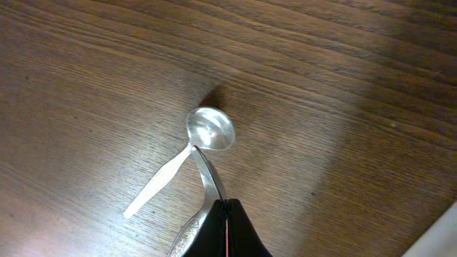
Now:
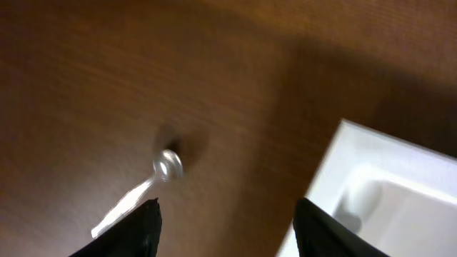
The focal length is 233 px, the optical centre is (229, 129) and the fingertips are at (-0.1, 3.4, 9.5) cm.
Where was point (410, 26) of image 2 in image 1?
out of view
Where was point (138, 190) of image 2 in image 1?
[171, 163]
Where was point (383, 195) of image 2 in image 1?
out of view
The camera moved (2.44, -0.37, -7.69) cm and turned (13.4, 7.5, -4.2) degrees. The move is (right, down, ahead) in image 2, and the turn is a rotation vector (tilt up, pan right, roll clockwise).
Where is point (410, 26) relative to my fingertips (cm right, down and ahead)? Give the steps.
Same point in image 1: out of view, so can't triangulate
Depth by eye ≈ 14.9 cm
Right of the camera ≈ 11.8 cm
Down from the camera ≈ -6.7 cm
Offset = (right, down, depth) - fingertips = (11.8, -6.7, 14.9) - (-0.1, 3.4, 9.5) = (11.9, -10.1, 5.4) cm
If I closed now, would that point be between the fingertips? no
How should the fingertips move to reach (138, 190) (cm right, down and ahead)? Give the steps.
Same point in image 1: (171, 163)
Lens distortion: small
With the camera's turn undone = (171, 163) rotated by (-13.4, -7.5, 4.2) degrees = (127, 219)
Parallax in y = 219 - 190 = 29 px
Pixels from centre = 219 - 129 = 90 px
Depth = (focal length × move down - pixels from centre × move ahead) / parallax = (233 × (-0.37) - 90 × (-7.69)) / 29 = (-86.21 - (-692.1)) / 29 = 605.89 / 29 = 20.9 cm
Right of the camera = (x - centre x) × depth / focal length = (138 - 229) × 20.9 / 233 = -8.2 cm
Down from the camera = (y - centre y) × depth / focal length = (190 - 129) × 20.9 / 233 = 5.5 cm
Offset = (right, down, depth) - fingertips = (-8.2, 5.5, 20.9) - (-0.1, 3.4, 9.5) = (-8.1, 2.1, 11.4) cm
If I closed now, would that point be between the fingertips? no
